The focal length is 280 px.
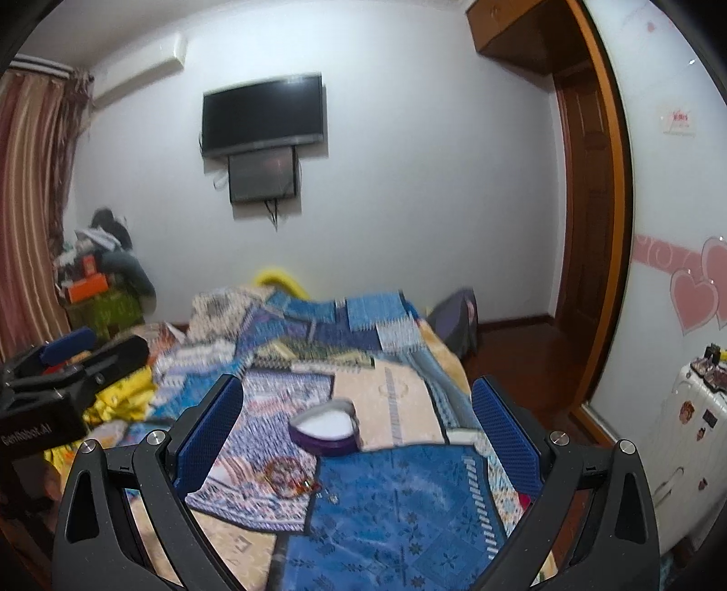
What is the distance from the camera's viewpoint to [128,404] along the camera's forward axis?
48.7 cm

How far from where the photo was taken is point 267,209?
1.51 metres

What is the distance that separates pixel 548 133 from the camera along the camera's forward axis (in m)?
1.43

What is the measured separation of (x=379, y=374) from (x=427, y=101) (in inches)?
64.78

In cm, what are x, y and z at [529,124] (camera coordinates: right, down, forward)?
(125.1, -125.8, 141.1)

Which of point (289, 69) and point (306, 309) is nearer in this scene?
point (306, 309)

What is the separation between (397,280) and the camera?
170.5 cm

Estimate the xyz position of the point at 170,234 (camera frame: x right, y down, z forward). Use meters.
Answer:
(-1.172, -0.427, 1.486)

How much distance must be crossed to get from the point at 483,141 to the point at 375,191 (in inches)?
32.05

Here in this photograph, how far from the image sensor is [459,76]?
1296mm

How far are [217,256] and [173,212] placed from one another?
43.3 centimetres

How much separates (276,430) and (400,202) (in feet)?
4.79

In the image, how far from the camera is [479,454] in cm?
29.3

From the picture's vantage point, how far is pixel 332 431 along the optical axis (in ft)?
1.15

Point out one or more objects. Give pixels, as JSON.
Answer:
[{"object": "white suitcase", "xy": [691, 455]}]

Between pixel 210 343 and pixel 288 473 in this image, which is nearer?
pixel 288 473

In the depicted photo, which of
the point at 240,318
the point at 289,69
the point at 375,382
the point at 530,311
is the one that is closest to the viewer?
the point at 375,382

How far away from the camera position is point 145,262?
1.52 m
